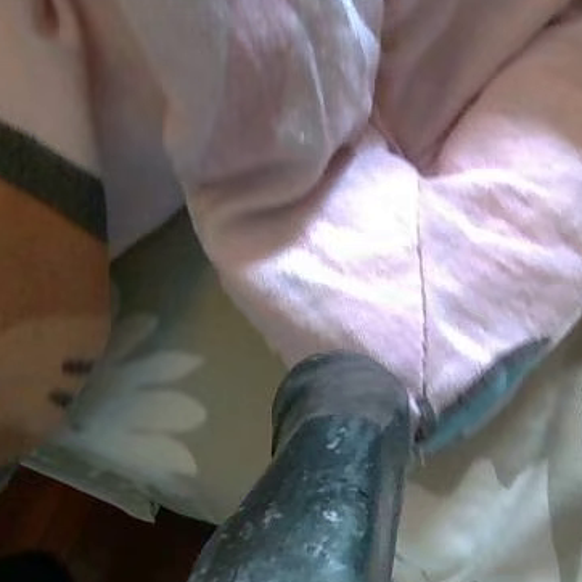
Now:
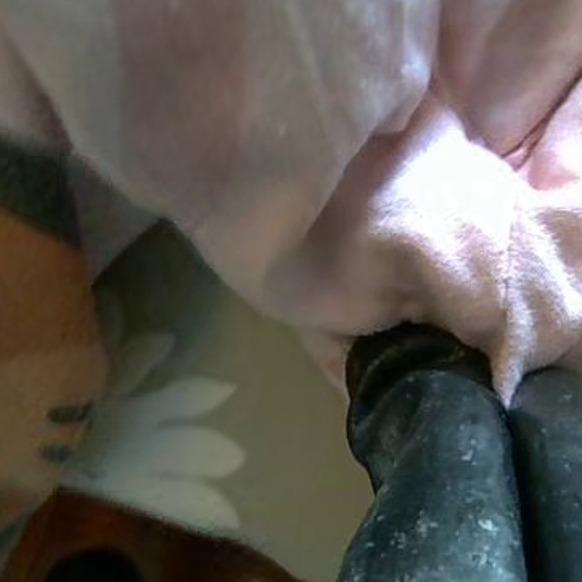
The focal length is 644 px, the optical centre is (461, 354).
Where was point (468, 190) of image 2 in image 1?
[402, 205]
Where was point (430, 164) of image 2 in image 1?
[378, 187]
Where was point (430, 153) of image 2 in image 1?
[379, 180]
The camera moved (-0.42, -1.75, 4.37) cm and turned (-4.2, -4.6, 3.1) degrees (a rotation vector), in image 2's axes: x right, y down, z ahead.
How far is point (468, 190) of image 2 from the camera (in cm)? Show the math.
Same point in image 1: (402, 205)
Lens distortion: small
With the camera's turn undone = (402, 205) rotated by (4.2, 4.6, -3.1) degrees = (444, 157)
Parallax in y = 157 − 190 = -33 px
Pixels from centre = 157 − 354 = -197 px
Depth = (focal length × move down − pixels from centre × move ahead) ÷ parallax = (644 × (-1.75) − (-197) × 4.37) ÷ (-33) = (-1127 − (-860.89)) ÷ (-33) = -266.11 ÷ (-33) = 8.1 cm
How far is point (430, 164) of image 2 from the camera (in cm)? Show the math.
Same point in image 1: (378, 187)
Lens distortion: small
With the camera's turn undone = (378, 187) rotated by (4.2, 4.6, -3.1) degrees = (419, 141)
Parallax in y = 141 − 164 = -23 px
Pixels from centre = 141 − 354 = -213 px
Depth = (focal length × move down − pixels from centre × move ahead) ÷ parallax = (644 × (-1.75) − (-213) × 4.37) ÷ (-23) = (-1127 − (-930.81)) ÷ (-23) = -196.19 ÷ (-23) = 8.5 cm
